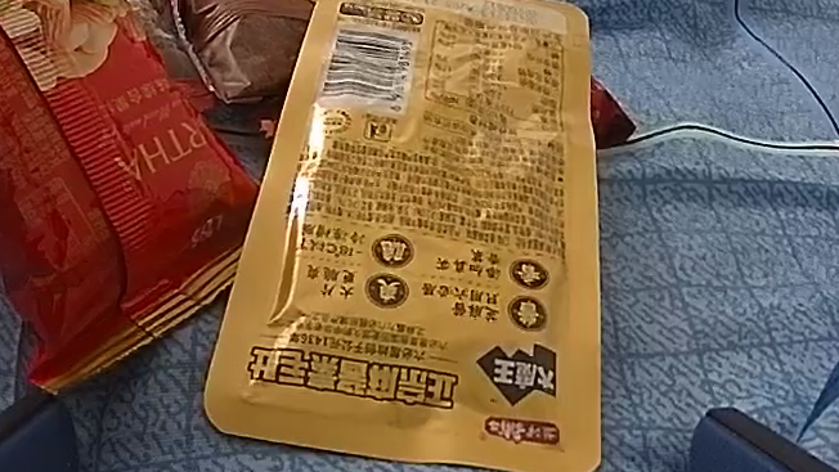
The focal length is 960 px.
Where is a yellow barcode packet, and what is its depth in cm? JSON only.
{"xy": [416, 287], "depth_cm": 16.4}
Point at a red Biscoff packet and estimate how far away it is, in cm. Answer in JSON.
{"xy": [108, 211], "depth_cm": 15.3}
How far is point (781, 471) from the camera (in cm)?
10.2
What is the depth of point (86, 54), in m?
0.164
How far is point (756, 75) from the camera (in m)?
0.269
